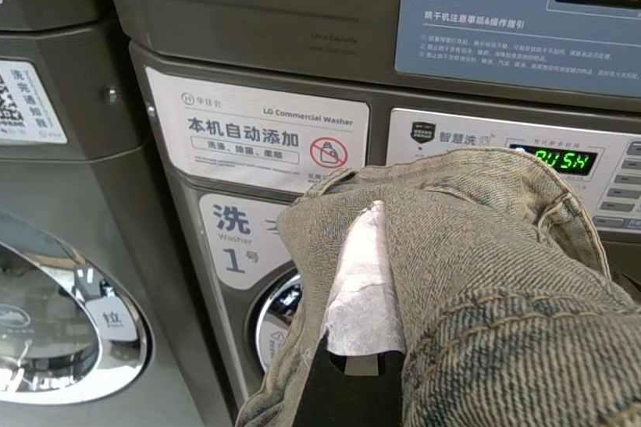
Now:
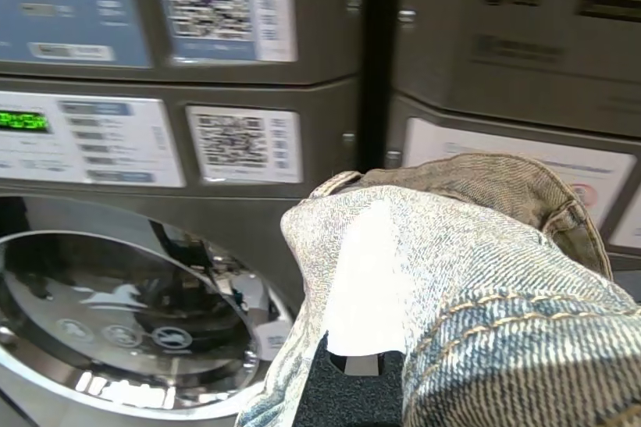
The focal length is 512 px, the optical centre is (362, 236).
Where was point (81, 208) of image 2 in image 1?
out of view
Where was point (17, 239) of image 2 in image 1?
out of view
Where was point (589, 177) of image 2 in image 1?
[333, 130]
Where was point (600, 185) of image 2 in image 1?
[347, 138]
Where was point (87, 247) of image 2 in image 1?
out of view
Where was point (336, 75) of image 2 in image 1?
[69, 22]
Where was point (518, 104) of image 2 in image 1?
[230, 47]
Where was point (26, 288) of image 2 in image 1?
out of view
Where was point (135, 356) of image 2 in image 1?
out of view
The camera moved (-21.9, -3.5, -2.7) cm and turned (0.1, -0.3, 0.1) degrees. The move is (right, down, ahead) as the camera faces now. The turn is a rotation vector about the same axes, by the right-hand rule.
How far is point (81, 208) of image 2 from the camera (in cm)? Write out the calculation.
In image 1: out of view, so can't triangulate
Depth by eye ≈ 55.9 cm
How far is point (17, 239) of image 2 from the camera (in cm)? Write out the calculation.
In image 1: out of view, so can't triangulate
Depth by eye ≈ 61.8 cm
